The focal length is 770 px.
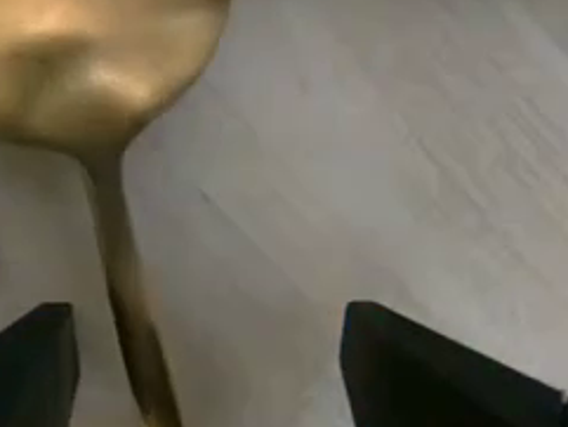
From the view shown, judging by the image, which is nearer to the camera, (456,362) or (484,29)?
(456,362)

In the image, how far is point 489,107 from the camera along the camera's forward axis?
11.7cm

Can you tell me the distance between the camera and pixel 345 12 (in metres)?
0.108

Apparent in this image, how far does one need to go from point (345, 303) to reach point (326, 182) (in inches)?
0.66

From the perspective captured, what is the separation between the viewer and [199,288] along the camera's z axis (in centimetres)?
10.1

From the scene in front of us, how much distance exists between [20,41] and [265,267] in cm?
4.4

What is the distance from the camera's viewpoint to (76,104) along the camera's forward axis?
88 millimetres

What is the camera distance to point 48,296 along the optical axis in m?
0.096

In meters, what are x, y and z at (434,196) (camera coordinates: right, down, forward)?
(0.020, -0.002, 0.114)

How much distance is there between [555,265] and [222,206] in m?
0.051

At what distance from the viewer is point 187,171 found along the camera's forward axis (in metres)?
0.100

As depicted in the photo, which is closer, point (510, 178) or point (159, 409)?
point (159, 409)

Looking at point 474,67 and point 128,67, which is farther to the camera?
point 474,67

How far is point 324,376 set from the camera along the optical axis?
10.8 cm

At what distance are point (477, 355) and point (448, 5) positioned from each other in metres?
0.050

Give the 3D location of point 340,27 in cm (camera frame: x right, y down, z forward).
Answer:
(0.7, -2.5, 10.8)

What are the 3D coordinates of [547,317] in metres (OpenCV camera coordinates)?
(0.037, 0.015, 0.121)

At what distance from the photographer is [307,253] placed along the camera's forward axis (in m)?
0.107

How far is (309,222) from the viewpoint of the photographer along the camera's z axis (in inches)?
4.20
